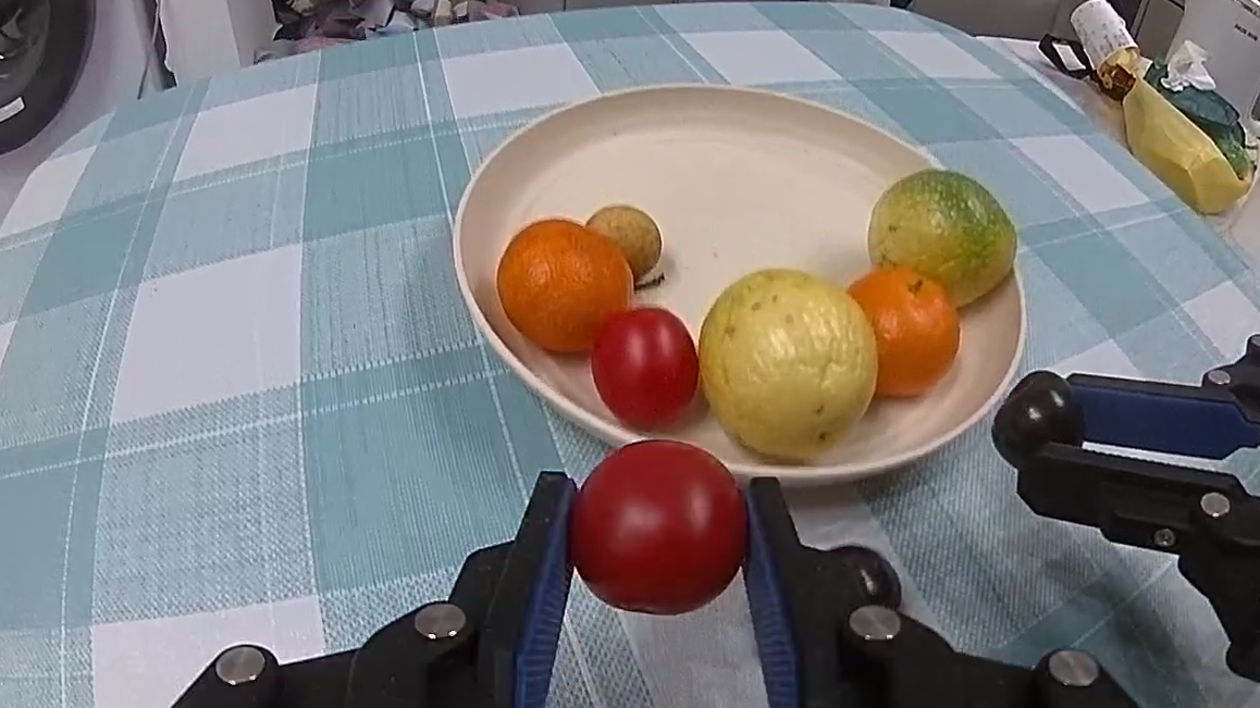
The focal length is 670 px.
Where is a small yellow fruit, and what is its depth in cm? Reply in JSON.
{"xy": [624, 225], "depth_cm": 21.3}
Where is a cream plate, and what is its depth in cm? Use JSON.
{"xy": [751, 181], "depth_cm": 27.5}
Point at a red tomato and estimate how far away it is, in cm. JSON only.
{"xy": [661, 514], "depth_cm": 10.4}
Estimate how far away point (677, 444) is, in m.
0.117
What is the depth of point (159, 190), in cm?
25.4
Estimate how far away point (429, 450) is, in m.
0.180
